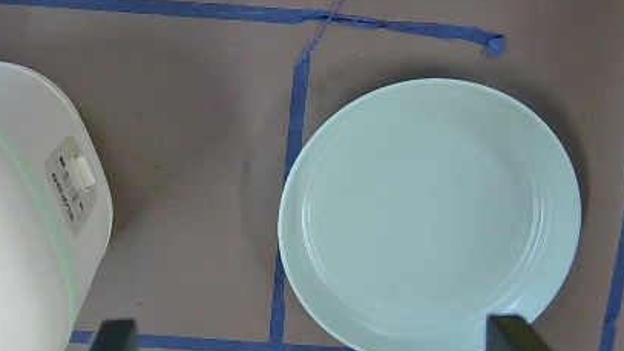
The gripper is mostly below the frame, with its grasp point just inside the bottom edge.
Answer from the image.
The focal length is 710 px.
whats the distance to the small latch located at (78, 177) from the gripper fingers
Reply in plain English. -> About 26.0 cm straight-line.
